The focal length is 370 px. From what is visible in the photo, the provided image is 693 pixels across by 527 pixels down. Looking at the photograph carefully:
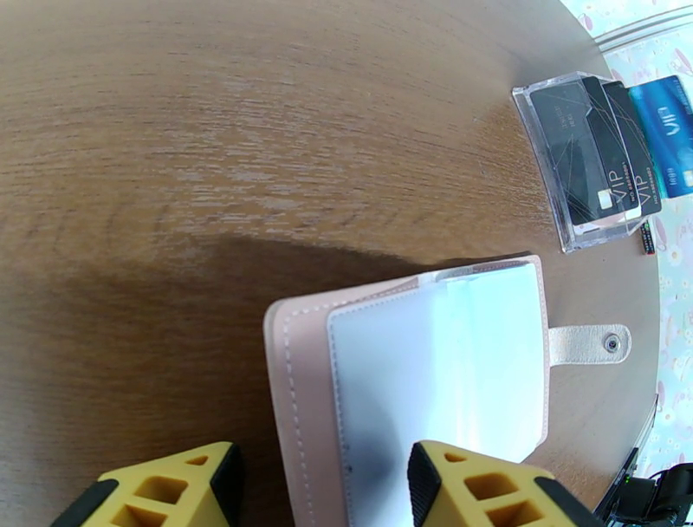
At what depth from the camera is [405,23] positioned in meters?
0.133

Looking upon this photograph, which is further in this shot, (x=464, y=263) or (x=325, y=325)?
(x=464, y=263)

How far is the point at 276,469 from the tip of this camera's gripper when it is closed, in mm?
21

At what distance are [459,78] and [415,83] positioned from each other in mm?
34

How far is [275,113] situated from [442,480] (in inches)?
4.18

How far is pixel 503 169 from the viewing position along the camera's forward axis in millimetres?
154

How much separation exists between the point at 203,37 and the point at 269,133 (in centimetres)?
4.1

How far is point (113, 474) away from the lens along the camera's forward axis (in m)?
0.062

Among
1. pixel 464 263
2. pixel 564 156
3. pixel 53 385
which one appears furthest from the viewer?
pixel 564 156

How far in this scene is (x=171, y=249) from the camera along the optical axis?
0.085m

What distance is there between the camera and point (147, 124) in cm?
8.2

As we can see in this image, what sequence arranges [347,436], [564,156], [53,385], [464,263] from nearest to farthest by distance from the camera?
[53,385] < [347,436] < [464,263] < [564,156]

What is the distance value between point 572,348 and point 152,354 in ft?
0.595

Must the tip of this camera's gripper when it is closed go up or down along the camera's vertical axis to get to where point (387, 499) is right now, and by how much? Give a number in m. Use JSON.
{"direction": "down", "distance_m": 0.025}

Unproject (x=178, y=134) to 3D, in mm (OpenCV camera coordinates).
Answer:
(-42, -37, 86)

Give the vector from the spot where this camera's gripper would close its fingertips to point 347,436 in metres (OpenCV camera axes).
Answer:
(0.002, -0.003, 0.003)

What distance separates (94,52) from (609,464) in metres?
0.474

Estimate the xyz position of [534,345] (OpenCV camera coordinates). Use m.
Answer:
(0.096, 0.034, 0.150)

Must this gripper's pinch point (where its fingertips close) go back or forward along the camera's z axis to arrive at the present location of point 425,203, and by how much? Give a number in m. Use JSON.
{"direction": "forward", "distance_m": 0.036}

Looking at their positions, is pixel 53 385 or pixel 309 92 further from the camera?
pixel 309 92

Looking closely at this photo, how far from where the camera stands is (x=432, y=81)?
136 mm

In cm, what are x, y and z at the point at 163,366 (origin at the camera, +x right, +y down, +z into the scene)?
(-4.2, 2.3, 8.2)

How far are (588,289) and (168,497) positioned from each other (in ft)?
0.827

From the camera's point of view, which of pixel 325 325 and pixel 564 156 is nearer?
pixel 325 325

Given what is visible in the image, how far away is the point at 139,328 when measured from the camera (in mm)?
79

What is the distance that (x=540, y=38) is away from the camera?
0.712 feet

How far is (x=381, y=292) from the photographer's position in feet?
0.346
